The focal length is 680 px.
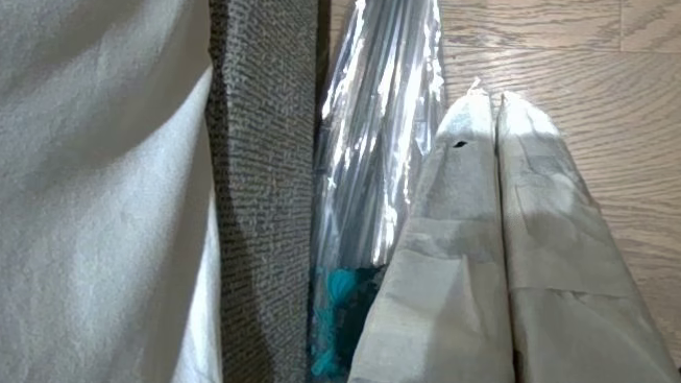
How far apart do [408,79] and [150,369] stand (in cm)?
40.2

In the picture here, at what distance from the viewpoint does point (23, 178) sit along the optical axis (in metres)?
0.18

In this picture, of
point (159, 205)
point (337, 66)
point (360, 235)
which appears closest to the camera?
point (159, 205)

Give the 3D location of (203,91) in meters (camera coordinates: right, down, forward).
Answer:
(-0.055, -0.041, 0.284)

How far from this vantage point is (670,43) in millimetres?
576

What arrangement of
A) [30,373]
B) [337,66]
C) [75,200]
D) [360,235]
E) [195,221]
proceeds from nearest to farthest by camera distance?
[30,373], [75,200], [195,221], [360,235], [337,66]

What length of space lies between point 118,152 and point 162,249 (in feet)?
0.12

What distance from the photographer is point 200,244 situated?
0.28 metres

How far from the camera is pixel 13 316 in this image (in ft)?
0.57

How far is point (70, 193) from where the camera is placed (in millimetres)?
198

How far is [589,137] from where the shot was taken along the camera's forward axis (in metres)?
0.59

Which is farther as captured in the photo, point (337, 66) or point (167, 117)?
point (337, 66)

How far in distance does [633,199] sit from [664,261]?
62mm

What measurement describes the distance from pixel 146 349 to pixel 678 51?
534 mm

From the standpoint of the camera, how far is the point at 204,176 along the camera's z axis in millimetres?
286

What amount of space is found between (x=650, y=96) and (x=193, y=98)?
0.46m

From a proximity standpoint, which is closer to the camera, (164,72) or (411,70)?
(164,72)

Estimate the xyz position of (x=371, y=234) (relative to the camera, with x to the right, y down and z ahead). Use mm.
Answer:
(26, 33, 542)

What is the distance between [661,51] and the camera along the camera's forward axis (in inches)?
22.75

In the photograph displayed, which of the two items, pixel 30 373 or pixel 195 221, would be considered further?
pixel 195 221

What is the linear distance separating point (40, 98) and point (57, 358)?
2.64 inches

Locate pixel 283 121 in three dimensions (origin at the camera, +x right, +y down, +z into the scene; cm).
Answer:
(-3.3, -4.2, 40.9)

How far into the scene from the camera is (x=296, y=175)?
44.6 centimetres
